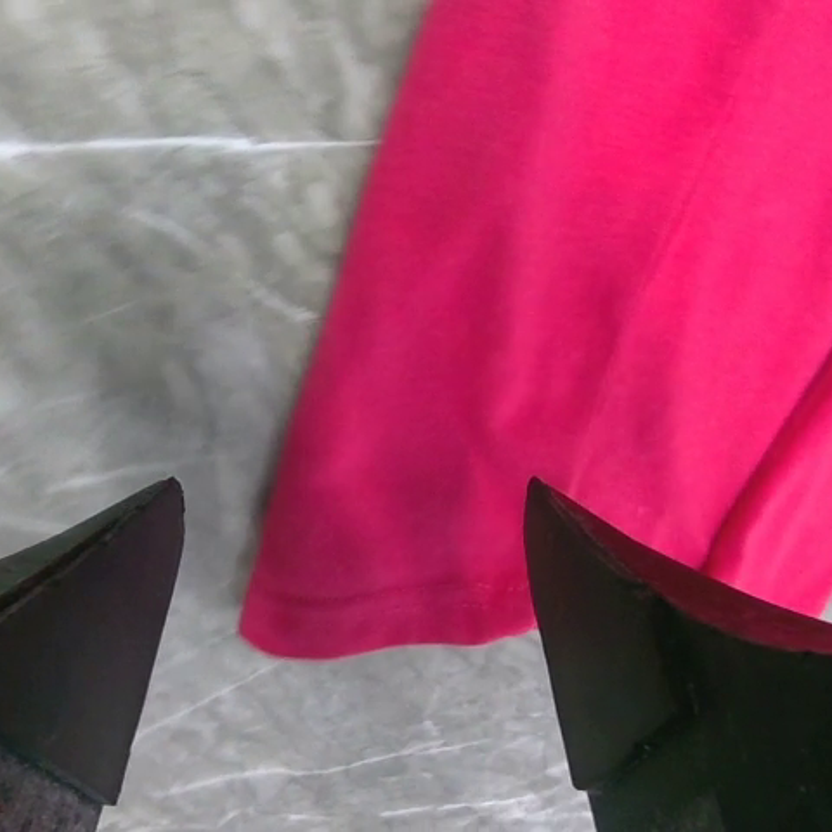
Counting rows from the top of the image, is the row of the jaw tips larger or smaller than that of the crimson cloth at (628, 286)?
larger
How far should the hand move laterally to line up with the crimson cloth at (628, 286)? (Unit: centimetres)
6.9 to the right
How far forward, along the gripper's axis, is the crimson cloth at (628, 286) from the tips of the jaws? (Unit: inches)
2.1
